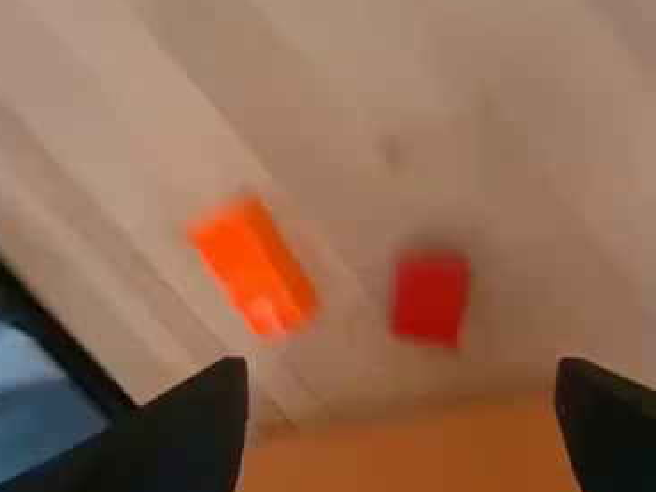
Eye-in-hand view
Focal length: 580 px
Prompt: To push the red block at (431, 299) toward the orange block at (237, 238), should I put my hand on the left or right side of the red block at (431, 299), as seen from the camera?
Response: Right

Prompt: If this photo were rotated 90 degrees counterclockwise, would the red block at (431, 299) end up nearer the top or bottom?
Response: Top

